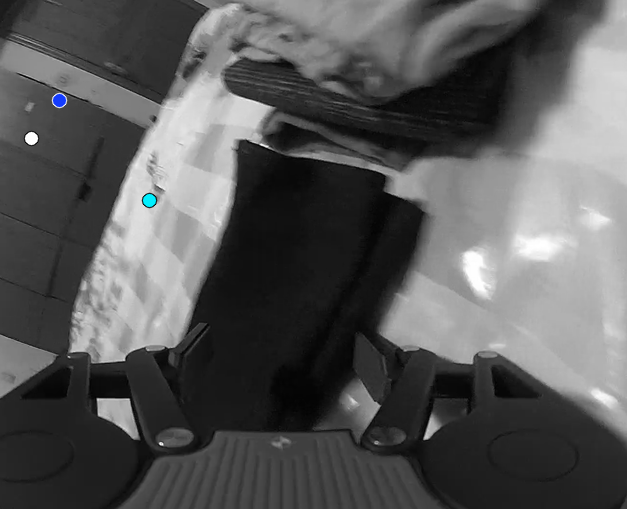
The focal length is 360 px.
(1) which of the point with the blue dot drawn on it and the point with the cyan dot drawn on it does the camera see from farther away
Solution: point with the blue dot drawn on it
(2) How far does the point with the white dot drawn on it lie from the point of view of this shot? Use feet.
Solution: 5.1
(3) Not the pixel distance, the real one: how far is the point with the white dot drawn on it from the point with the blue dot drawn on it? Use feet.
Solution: 0.9
